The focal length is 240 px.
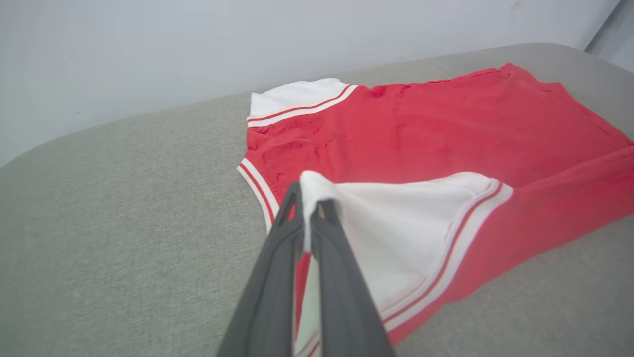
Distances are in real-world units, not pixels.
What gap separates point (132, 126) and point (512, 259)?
46.7 centimetres

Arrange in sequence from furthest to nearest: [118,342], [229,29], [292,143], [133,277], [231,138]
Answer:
[229,29], [231,138], [292,143], [133,277], [118,342]

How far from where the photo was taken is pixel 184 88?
532 millimetres

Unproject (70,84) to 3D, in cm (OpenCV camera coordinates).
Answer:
(-49.0, -17.2, 45.8)

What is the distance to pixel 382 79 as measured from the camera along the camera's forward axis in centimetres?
38.4

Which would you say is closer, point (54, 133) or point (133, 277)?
point (133, 277)

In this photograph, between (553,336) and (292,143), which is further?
(292,143)

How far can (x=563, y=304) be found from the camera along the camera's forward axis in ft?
0.569

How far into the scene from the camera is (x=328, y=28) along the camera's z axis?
0.528 metres

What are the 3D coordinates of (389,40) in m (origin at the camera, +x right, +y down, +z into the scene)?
(0.178, -0.317, 0.590)

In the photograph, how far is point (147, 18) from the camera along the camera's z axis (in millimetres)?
423

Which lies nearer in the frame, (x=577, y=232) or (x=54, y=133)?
(x=577, y=232)

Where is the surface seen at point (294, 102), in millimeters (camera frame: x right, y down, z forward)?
(-30, -91, 327)

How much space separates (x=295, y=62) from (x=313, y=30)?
0.077 meters

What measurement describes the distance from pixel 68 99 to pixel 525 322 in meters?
0.779

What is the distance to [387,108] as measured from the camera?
12.10 inches

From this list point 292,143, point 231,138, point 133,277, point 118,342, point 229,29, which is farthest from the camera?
point 229,29

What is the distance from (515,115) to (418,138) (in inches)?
5.73

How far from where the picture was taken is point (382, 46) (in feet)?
1.956

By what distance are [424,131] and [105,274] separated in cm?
34.1

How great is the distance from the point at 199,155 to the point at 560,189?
378 mm

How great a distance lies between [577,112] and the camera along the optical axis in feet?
0.998

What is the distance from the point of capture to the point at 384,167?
251 mm
